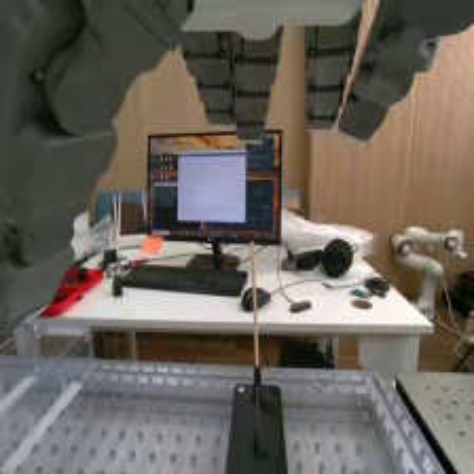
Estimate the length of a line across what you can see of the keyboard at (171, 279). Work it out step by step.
Physical size ~ 41.3 cm
Edge pixels: (126, 276), (244, 284)
Size in pixels = sqrt((244 - 126)**2 + (284 - 276)**2) = 118 px
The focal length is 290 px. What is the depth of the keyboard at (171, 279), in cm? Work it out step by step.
Depth = focal length * physical size / size in pixels = 290 * 41.3 / 118 = 101.5 cm
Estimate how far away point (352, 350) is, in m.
1.920
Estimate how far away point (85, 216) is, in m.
1.356
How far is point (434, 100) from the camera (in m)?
2.427
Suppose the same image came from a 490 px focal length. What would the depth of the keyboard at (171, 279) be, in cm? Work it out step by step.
Depth = focal length * physical size / size in pixels = 490 * 41.3 / 118 = 171.5 cm
